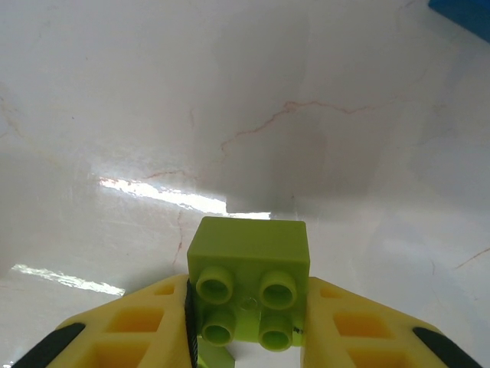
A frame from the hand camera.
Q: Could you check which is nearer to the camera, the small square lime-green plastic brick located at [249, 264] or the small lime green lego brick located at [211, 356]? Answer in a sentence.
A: The small square lime-green plastic brick sits closer.
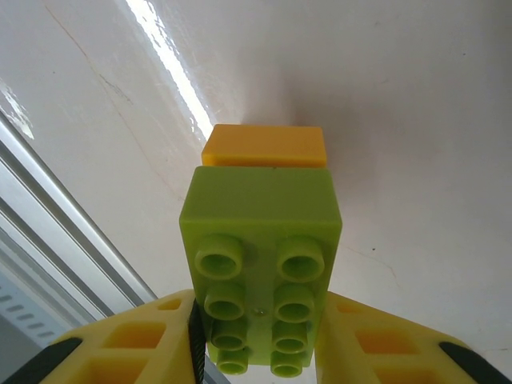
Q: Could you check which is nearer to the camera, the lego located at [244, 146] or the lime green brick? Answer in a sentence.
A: The lime green brick sits closer.
